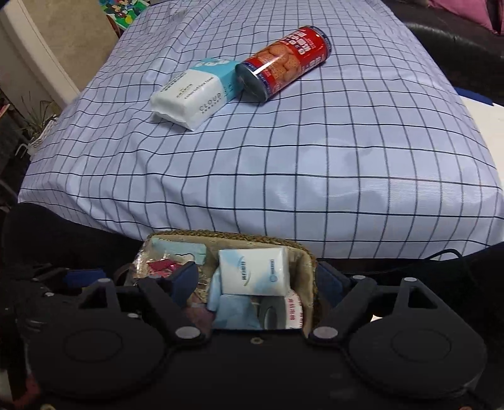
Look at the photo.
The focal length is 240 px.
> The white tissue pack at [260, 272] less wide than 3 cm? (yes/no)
no
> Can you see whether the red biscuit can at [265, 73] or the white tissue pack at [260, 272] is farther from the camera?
red biscuit can
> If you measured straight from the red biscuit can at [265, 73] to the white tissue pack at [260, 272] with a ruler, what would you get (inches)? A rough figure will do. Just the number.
10
